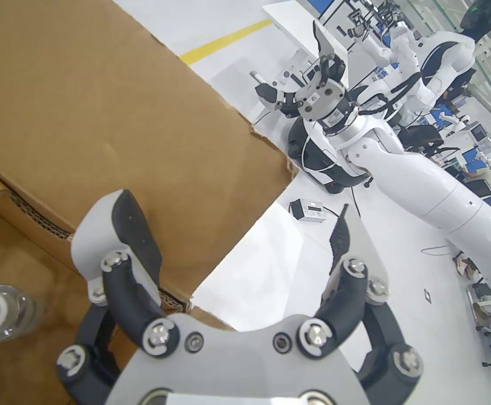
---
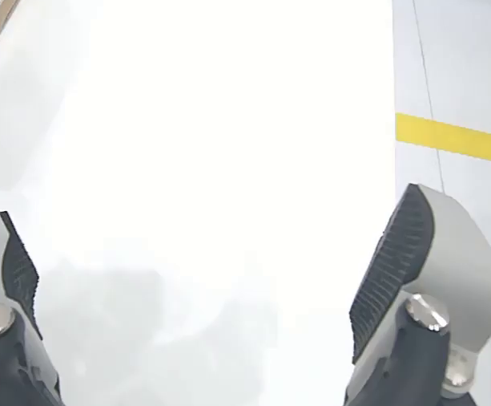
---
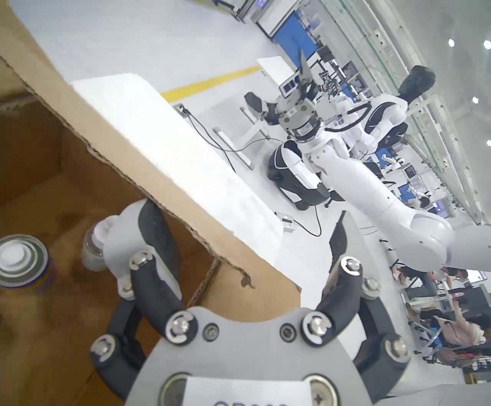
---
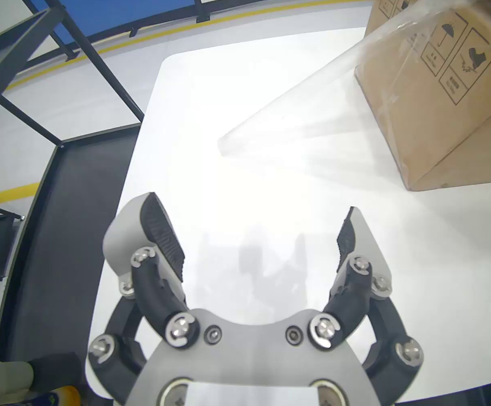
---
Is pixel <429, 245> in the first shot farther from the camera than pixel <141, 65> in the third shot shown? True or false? True
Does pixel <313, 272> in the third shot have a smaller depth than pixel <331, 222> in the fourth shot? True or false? False
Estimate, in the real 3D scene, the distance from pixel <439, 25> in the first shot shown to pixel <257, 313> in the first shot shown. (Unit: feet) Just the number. 30.6
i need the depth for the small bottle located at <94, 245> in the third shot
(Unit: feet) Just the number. 0.6
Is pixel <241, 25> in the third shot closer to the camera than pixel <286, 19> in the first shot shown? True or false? False
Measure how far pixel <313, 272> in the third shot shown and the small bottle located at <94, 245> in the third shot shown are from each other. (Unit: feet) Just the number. 5.8
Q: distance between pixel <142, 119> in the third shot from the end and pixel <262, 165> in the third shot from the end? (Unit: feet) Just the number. 0.3
